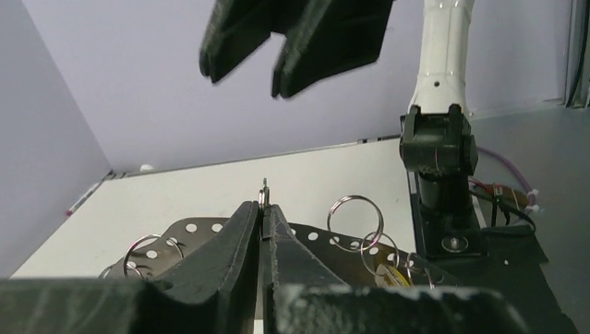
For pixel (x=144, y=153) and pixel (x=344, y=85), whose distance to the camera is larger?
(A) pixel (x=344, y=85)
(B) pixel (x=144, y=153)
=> B
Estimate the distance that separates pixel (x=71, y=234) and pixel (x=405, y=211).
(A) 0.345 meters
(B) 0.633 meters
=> B
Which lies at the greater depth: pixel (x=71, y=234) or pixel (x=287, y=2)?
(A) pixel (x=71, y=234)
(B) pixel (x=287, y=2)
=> A
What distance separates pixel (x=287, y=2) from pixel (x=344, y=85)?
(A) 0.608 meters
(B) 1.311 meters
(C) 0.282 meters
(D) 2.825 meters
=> A
